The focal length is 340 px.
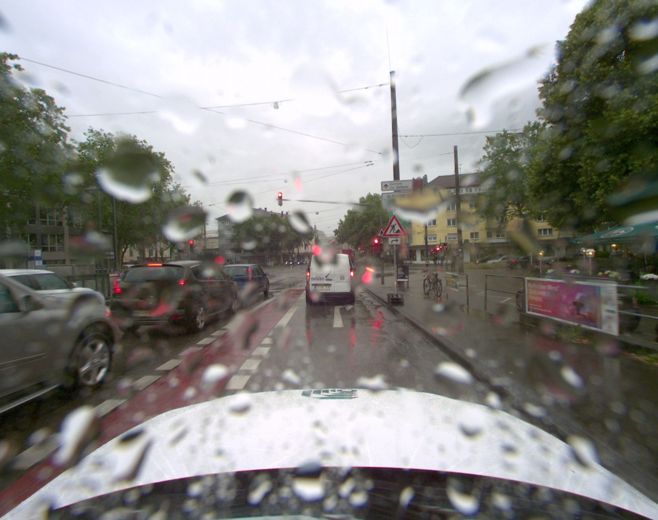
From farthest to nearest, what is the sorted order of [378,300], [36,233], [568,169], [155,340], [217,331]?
[36,233], [568,169], [378,300], [217,331], [155,340]

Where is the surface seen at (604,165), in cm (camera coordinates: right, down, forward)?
(1477, -500, 1842)

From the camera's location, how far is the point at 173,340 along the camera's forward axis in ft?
22.4

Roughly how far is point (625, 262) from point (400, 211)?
1510cm

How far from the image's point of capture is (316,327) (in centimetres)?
1145

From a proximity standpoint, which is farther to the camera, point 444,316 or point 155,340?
point 444,316

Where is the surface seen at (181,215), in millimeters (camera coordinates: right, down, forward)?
(-22828, -6770, 52193)

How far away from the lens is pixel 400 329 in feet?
24.9

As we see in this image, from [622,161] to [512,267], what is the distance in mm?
21191

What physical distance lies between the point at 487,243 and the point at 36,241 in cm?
7304

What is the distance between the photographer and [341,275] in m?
11.5

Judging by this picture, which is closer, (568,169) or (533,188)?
(568,169)

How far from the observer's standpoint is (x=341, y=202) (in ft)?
63.9

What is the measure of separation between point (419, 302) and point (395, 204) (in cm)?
900

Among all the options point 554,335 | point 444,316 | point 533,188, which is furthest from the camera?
point 533,188

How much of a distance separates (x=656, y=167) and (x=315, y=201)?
17.6m

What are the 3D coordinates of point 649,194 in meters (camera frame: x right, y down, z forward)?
(17.51, -3.52, 18.83)

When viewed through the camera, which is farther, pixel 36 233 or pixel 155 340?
pixel 36 233

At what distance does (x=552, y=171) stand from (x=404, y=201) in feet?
34.9

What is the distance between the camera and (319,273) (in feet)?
37.8

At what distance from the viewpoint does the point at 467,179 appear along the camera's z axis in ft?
59.2

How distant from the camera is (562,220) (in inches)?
877

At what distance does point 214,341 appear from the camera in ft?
21.6
